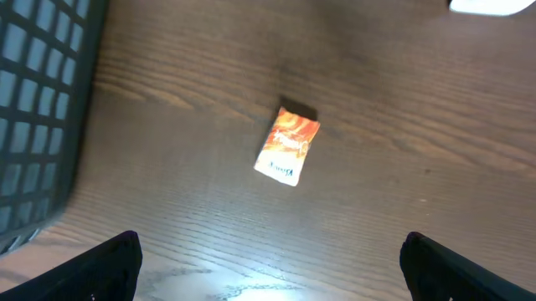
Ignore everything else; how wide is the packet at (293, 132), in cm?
4.5 cm.

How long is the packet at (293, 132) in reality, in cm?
7.3 cm.

